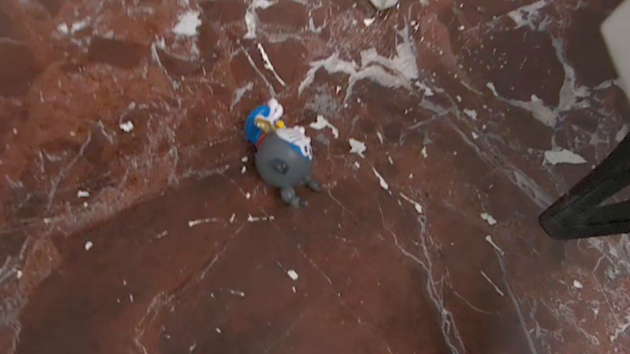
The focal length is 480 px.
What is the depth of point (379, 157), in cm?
27.6
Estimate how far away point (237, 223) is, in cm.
24.4
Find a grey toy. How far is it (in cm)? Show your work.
Position in the image: (281, 143)
Edges: (260, 175), (305, 135)
Apparent size = √((305 - 260)² + (175 - 135)²) = 60 px
Actual size ≈ 2.9 cm
Depth = focal length × actual size / apparent size = 480 × 2.9 / 60 = 23.2 cm
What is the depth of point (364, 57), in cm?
30.7
